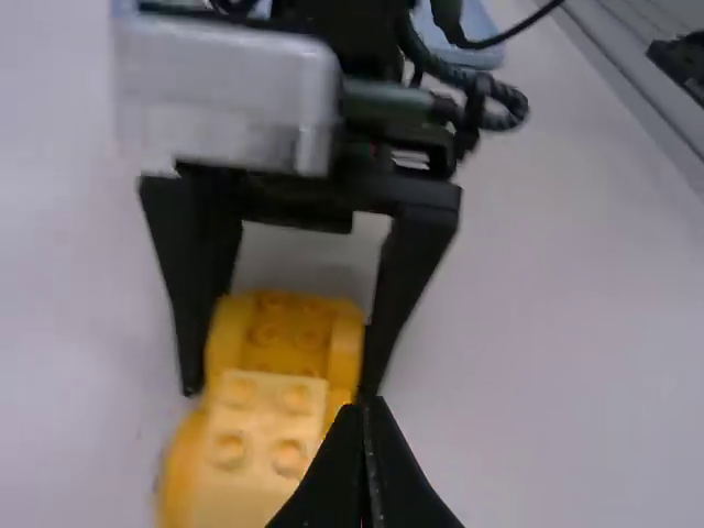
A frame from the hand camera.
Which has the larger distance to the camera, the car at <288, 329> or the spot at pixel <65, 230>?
The spot at pixel <65, 230>.
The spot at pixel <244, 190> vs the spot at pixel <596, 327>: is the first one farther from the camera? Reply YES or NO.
NO.
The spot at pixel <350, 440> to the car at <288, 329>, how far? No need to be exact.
About 9cm.
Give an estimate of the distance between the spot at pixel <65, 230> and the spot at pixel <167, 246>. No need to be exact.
About 11cm.
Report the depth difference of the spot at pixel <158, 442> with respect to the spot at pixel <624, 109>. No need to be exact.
About -25cm.
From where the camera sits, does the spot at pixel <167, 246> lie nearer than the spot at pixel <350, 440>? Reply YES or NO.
NO.
